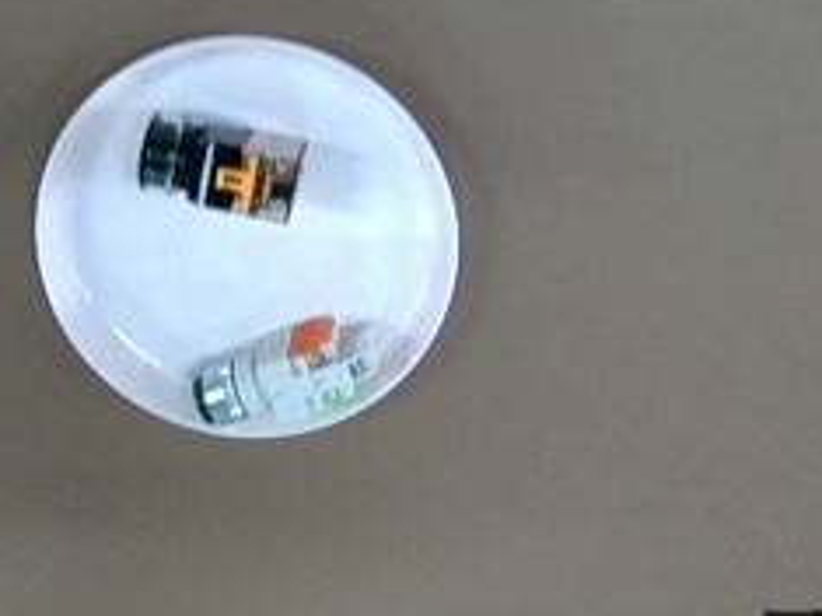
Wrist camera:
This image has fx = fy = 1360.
Operator: How wide is the small white plate from the gripper's point of view?
(A) 2.3in (B) 7.3in (C) 4.1in (D) 13.0in
Robot: B
Operator: depth of the orange switch
(A) 62.8in (B) 22.2in (C) 13.2in (D) 37.3in
Robot: B
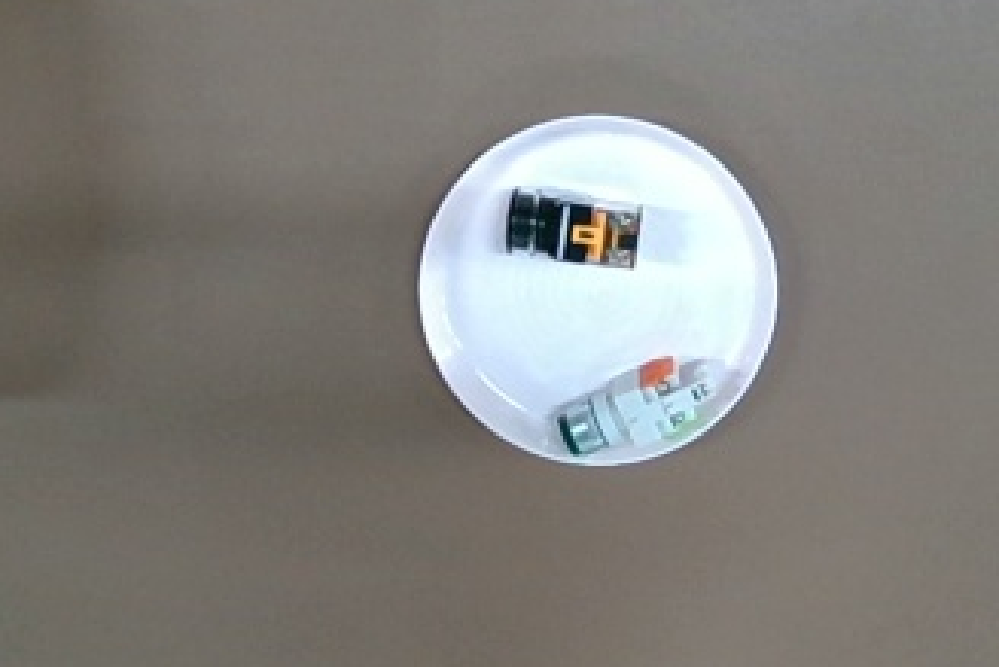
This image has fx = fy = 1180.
Operator: depth of the orange switch
(A) 22.9in (B) 95.0in (C) 46.6in
Robot: A
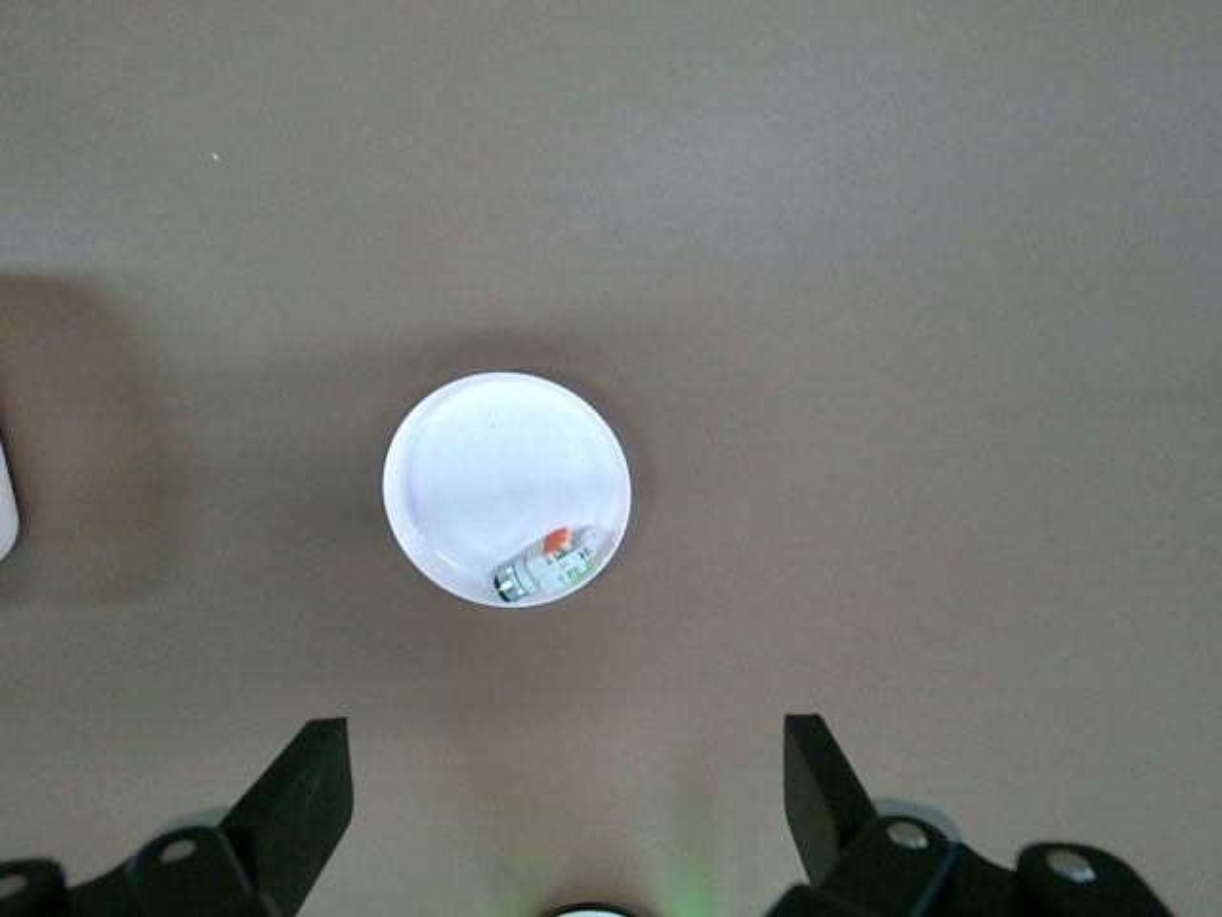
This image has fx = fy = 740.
Operator: depth of the pink plate
(A) 22.1in (B) 11.9in
Robot: A
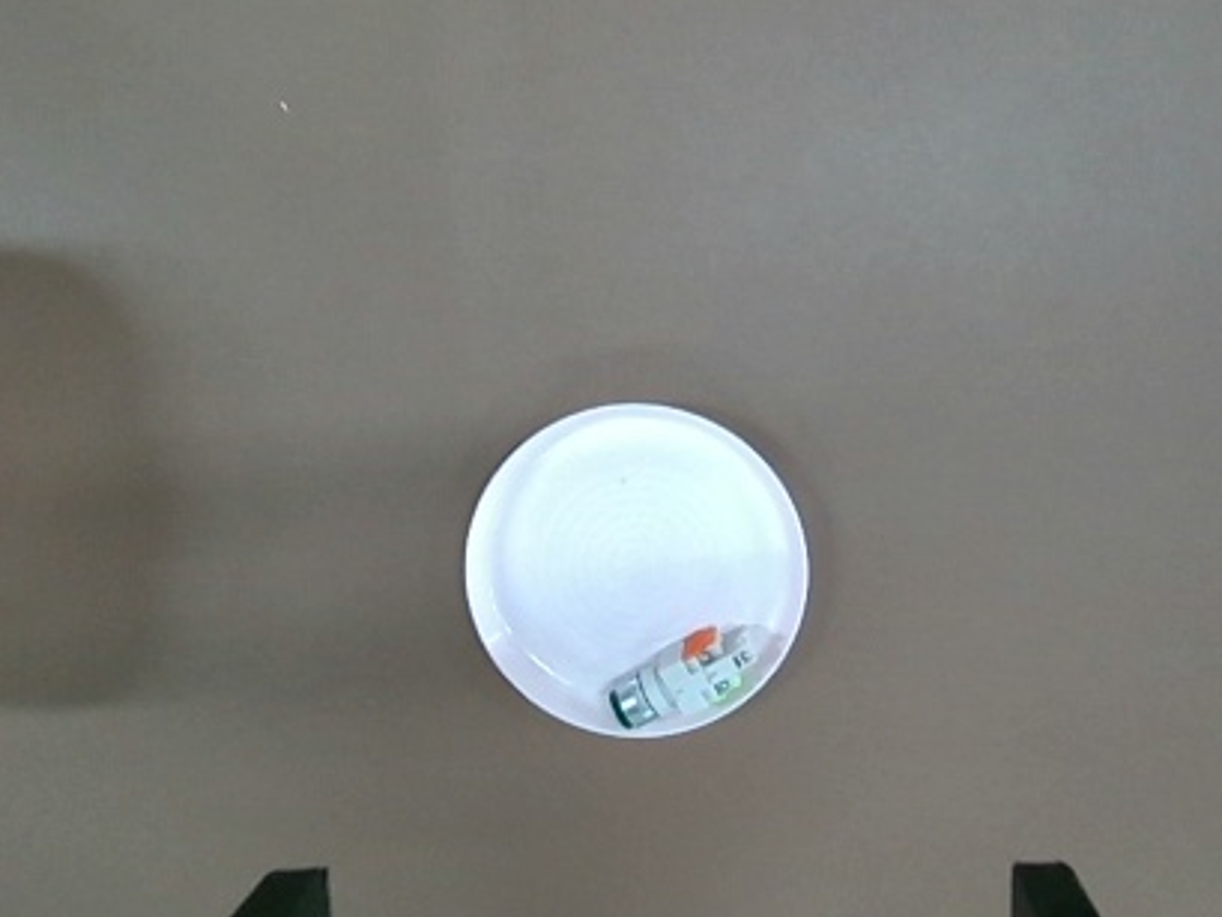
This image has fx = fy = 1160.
Operator: depth of the pink plate
(A) 94.2in (B) 48.5in (C) 183.2in (D) 24.9in
Robot: D
